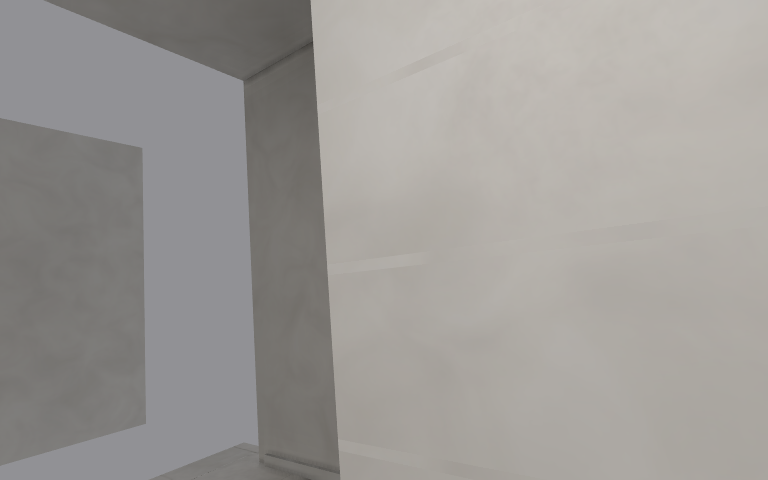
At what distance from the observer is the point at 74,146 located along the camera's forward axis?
4.267 m

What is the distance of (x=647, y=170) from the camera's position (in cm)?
63.5

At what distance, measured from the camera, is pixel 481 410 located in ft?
2.531

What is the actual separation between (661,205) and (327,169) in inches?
27.20

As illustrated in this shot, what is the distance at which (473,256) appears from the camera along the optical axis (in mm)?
795

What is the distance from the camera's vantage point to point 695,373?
0.590 meters

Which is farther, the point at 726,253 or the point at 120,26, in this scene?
the point at 120,26

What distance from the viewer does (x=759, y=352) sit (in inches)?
21.71

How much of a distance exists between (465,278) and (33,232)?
4.595 meters

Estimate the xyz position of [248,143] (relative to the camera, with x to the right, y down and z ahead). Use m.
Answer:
(-1.094, -0.779, 3.430)

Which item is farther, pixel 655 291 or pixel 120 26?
pixel 120 26

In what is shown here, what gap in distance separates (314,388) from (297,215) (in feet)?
3.937

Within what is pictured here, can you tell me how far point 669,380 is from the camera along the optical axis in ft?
1.991

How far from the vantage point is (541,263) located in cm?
72.0

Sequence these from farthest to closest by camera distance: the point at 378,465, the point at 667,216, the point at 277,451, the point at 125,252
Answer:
1. the point at 125,252
2. the point at 277,451
3. the point at 378,465
4. the point at 667,216

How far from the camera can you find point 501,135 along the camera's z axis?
77.3cm

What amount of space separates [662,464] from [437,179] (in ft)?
1.907

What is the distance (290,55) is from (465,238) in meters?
2.866

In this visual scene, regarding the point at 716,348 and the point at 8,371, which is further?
the point at 8,371

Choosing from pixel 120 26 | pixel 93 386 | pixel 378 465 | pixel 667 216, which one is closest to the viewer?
pixel 667 216

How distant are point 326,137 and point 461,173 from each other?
385 millimetres

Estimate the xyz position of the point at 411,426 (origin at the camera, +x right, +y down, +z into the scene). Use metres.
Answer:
(0.055, 0.376, 0.857)

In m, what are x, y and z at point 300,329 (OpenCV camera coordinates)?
(-0.584, 0.626, 2.972)
